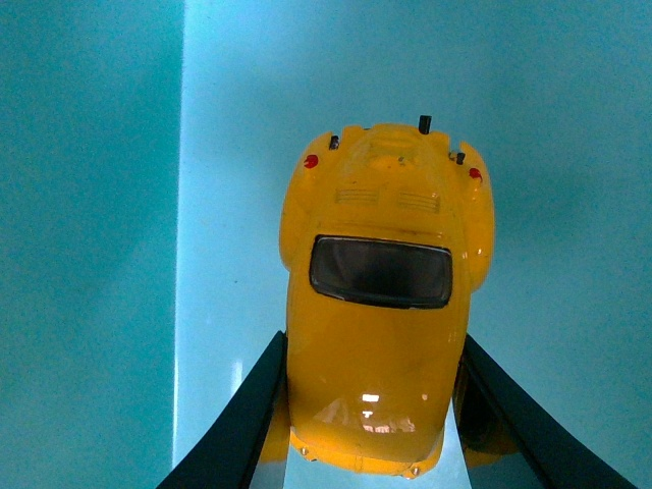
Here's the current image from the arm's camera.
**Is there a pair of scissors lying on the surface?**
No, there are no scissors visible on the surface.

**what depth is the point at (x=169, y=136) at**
16.3 centimetres

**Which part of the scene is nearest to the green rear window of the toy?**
The rear window of the toy is black rather than green, and the toy's own bodywork surrounds it.

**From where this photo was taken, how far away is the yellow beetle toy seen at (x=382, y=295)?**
7.4 centimetres

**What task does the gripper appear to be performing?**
Grasping or holding an object

